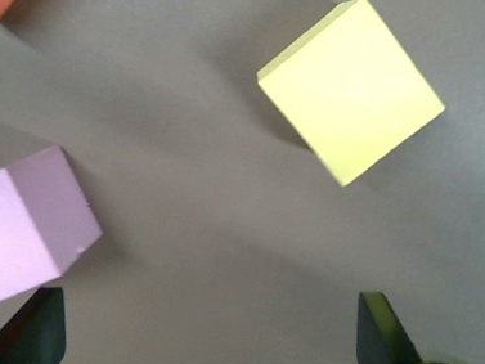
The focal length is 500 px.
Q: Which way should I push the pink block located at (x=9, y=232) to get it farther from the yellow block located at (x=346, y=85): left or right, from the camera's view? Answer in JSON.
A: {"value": "left"}
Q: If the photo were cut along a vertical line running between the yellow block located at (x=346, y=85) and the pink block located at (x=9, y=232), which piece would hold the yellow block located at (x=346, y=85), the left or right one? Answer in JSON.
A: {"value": "right"}
